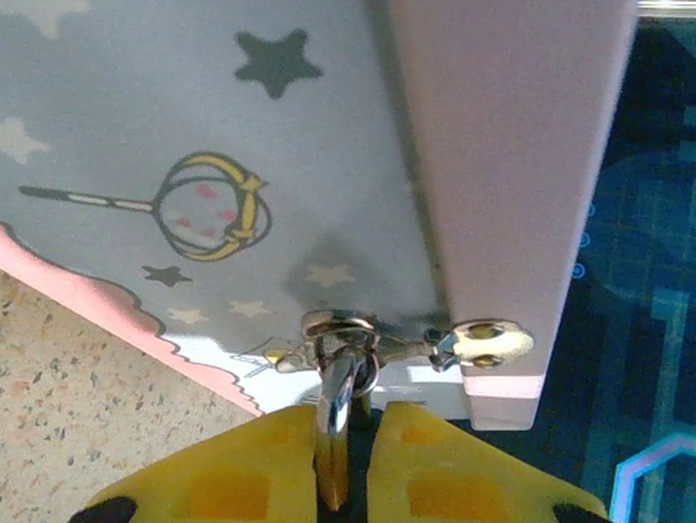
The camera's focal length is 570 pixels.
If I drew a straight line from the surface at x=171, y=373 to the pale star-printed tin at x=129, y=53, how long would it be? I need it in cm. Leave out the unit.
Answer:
14.7
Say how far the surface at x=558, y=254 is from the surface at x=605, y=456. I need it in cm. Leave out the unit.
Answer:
63.2
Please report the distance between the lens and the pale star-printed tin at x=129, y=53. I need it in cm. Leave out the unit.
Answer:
4.9
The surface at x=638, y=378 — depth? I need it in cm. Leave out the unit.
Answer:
61.9
